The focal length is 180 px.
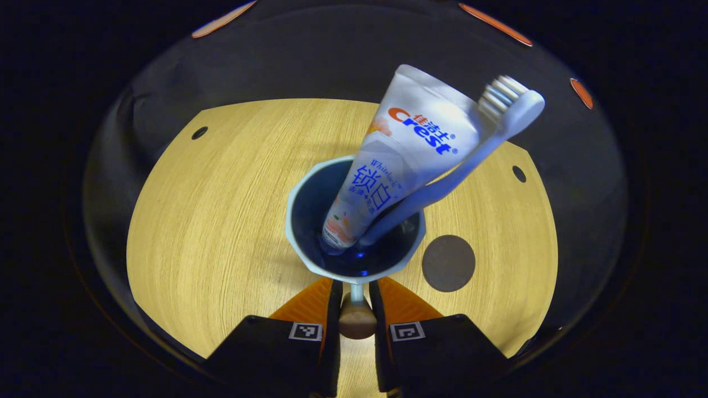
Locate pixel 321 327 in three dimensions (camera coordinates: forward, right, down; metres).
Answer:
(0.062, -0.015, 0.068)

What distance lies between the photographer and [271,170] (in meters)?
0.29

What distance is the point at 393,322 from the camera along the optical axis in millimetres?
71

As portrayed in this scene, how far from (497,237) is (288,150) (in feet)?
1.42

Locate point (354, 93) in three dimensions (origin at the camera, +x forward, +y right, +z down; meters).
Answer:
(0.339, 0.001, -0.269)

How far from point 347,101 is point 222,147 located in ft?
1.05

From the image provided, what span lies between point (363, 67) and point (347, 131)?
6.29 inches

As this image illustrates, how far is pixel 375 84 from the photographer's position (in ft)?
0.99

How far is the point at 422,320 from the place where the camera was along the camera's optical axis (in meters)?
0.07

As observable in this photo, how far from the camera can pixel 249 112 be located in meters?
0.37

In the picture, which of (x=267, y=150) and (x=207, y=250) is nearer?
(x=207, y=250)

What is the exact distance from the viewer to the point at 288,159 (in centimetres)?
30.1

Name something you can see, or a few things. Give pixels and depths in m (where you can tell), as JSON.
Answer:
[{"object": "dark round coaster", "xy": [448, 263], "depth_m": 0.231}, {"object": "white toothpaste tube", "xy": [400, 155]}, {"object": "pale faceted plastic cup", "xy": [355, 261]}, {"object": "bench", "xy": [220, 223], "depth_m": 0.239}]

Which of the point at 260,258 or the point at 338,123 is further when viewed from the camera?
the point at 338,123

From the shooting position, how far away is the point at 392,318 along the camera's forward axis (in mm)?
75

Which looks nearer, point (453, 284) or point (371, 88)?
point (453, 284)

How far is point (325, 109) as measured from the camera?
369 millimetres

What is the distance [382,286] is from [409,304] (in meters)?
0.03
